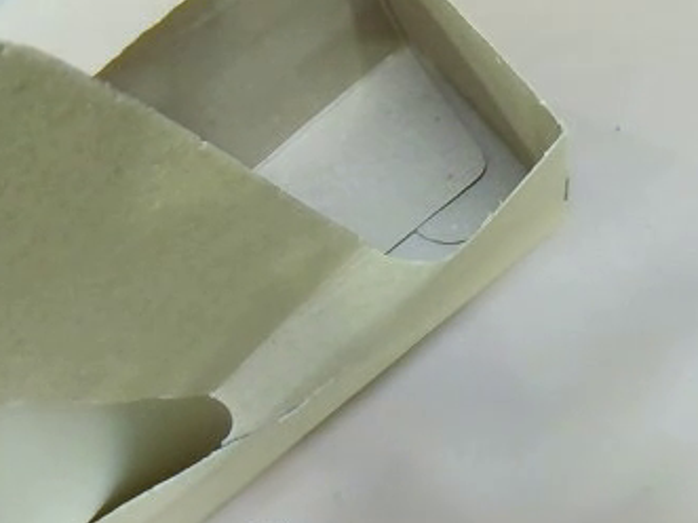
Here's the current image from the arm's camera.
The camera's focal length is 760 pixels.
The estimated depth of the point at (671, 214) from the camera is two hundred twenty-eight millimetres.
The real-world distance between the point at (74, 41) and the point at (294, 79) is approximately one hundred thirty-one millimetres.
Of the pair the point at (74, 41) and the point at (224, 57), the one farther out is the point at (74, 41).
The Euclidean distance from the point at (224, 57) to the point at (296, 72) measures thirty-five millimetres.
